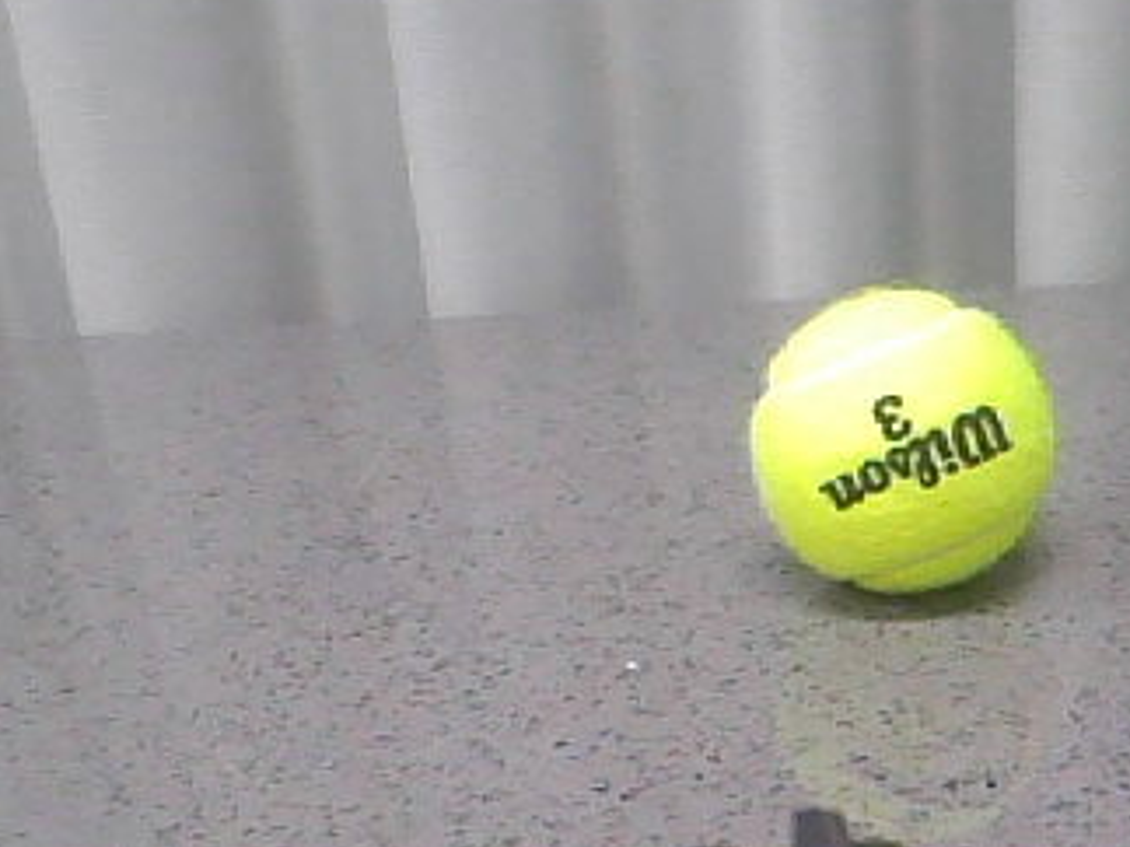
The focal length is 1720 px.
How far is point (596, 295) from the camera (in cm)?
66.3
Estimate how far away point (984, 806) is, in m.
0.305
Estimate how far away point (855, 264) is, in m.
0.648
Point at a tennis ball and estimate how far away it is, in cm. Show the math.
Location: (900, 428)
Endpoints: (851, 584), (951, 304)
Apparent size = √((951 - 851)² + (584 - 304)²) = 297 px
Physical size ≈ 6.4 cm
Depth = focal length · physical size / apparent size = 1720 · 6.4 / 297 = 37.1 cm
